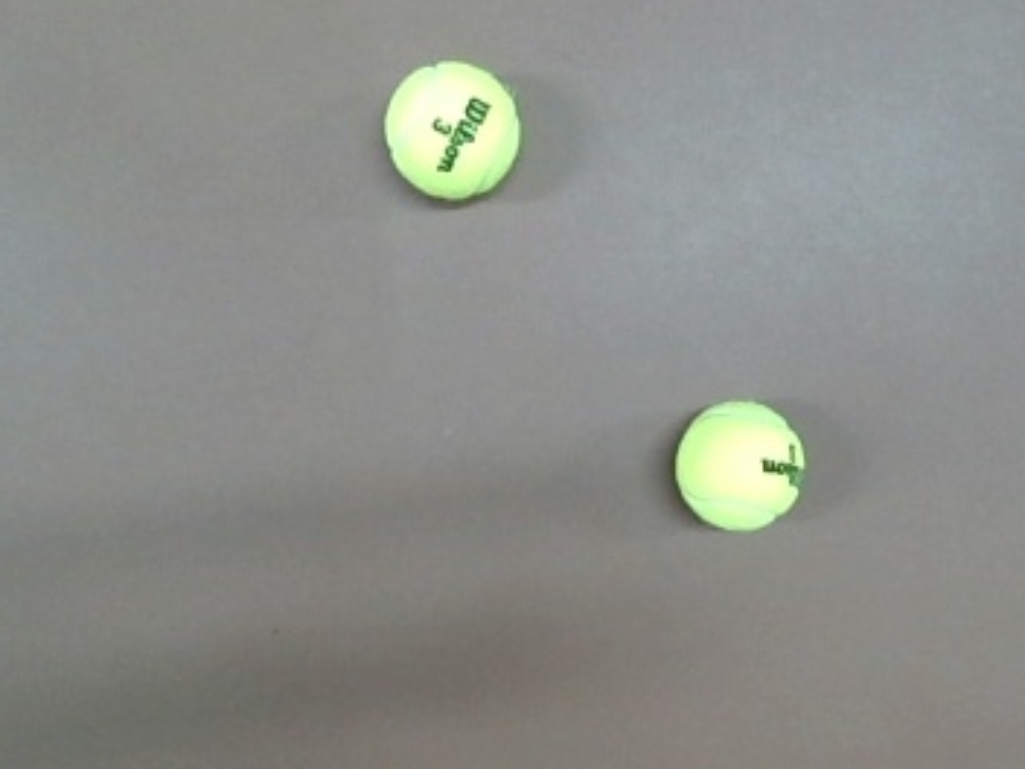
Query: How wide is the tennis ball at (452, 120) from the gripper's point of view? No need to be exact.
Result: roughly 7 centimetres
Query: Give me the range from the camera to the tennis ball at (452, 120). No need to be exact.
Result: roughly 55 centimetres
